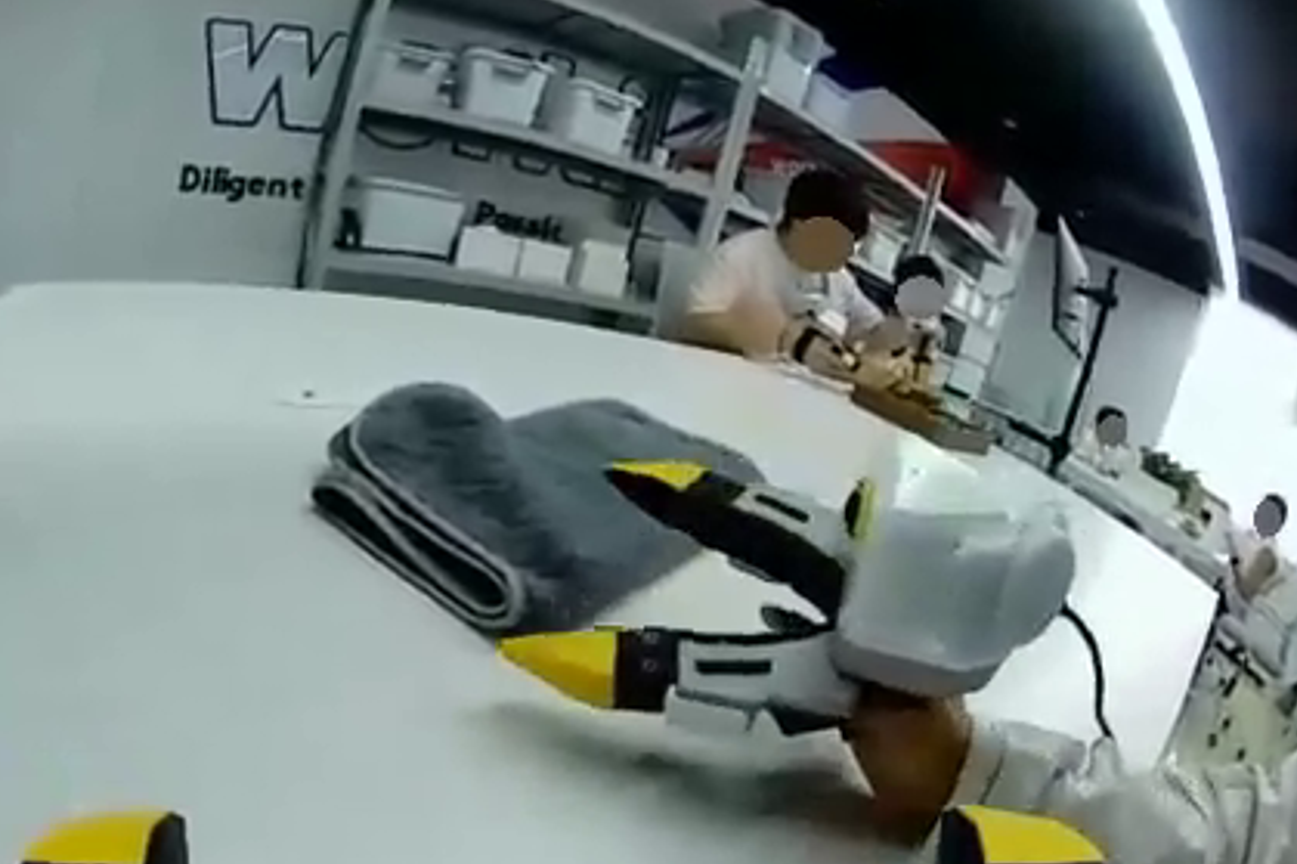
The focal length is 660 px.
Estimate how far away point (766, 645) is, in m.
0.233
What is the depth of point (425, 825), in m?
0.202
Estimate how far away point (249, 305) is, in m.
0.811
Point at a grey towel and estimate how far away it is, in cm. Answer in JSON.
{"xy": [487, 509], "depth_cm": 34.7}
